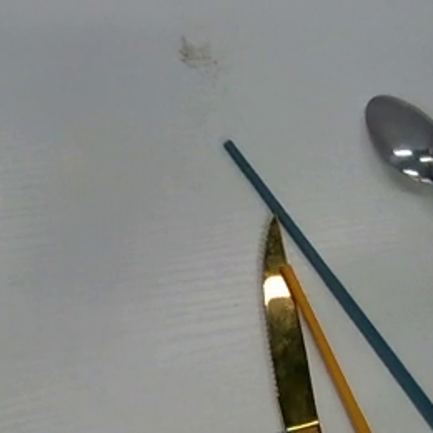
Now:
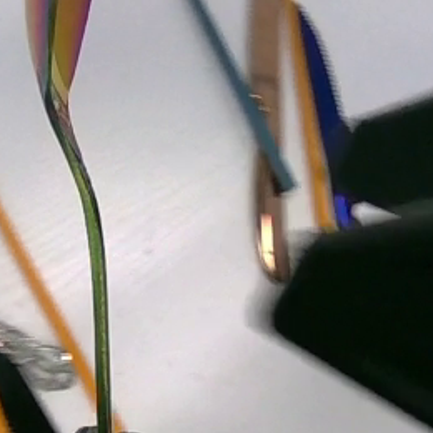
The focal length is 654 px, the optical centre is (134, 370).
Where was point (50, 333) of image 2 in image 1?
out of view
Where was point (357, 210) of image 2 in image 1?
out of view
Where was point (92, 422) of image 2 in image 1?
out of view
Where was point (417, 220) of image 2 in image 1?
moved
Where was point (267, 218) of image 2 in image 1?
out of view
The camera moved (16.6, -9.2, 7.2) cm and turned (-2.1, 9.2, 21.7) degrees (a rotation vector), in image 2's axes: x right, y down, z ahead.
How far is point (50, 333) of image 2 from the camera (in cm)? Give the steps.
Same point in image 1: out of view, so can't triangulate
Estimated depth ≈ 30.3 cm
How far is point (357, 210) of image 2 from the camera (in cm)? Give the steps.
Same point in image 1: out of view, so can't triangulate
Estimated depth ≈ 36.7 cm
